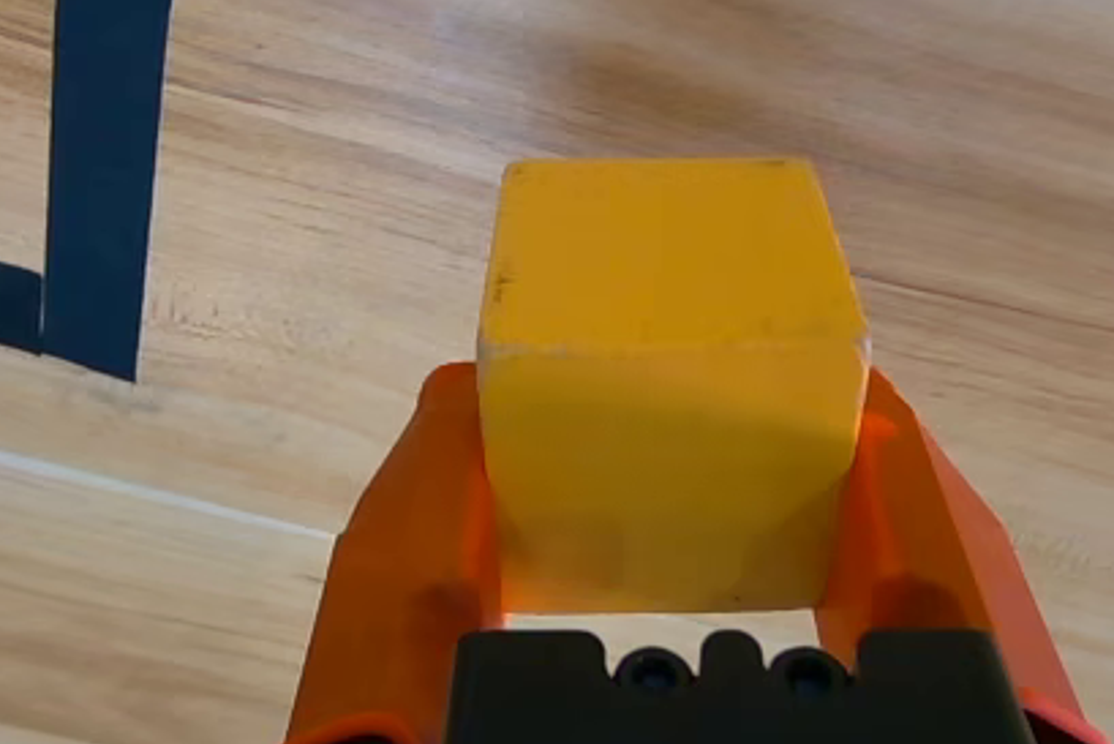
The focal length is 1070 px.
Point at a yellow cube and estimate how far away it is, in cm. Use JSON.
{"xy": [674, 342], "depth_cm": 10.8}
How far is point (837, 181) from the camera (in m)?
0.197
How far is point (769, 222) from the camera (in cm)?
12.4
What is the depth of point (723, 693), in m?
0.077
